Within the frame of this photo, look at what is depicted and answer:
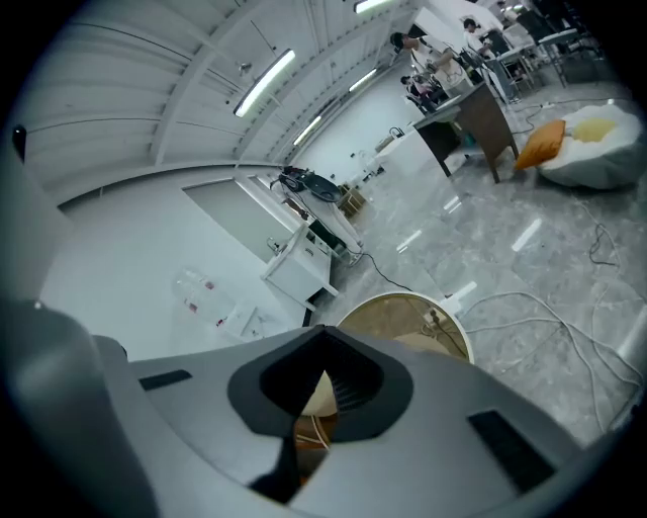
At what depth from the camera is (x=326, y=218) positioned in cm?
180.7

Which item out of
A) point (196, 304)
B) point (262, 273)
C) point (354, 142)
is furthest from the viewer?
point (354, 142)

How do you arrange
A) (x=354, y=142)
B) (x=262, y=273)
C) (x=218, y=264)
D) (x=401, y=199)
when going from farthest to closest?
(x=354, y=142) → (x=401, y=199) → (x=262, y=273) → (x=218, y=264)

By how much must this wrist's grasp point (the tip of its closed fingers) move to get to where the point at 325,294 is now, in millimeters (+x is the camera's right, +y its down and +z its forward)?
(-6, 528, 1933)

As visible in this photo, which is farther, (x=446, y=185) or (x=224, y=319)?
(x=446, y=185)

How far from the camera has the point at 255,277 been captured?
65.94 inches

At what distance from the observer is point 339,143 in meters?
4.822

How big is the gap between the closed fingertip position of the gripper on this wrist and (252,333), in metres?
1.053

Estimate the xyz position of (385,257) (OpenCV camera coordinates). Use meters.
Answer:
(0.638, 0.054, 1.569)

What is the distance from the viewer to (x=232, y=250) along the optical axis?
166.9 centimetres

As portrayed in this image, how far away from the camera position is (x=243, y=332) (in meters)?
0.865

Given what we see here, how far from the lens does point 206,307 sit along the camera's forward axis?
833 mm

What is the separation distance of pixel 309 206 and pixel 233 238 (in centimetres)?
107.7

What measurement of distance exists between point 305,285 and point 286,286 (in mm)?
241

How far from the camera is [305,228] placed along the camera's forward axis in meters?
2.419

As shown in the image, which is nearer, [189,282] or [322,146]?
[189,282]

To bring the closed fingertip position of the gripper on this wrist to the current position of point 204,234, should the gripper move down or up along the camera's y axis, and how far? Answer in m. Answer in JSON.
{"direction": "up", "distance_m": 0.264}

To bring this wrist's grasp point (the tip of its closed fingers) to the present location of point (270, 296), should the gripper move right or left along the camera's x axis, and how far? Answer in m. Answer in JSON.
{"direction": "left", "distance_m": 0.626}

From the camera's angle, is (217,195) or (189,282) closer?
(189,282)

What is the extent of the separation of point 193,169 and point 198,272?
2.439 meters

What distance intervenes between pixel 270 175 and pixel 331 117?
9.880 feet

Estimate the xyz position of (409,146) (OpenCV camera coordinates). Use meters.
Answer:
(1.639, -2.075, 2.407)

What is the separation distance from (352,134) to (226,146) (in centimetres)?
417.8

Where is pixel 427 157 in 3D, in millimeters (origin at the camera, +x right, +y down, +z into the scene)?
(2023, -1903, 2434)

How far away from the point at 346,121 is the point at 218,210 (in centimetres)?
515.8

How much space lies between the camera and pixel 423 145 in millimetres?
2329

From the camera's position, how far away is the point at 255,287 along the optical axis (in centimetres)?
157.8
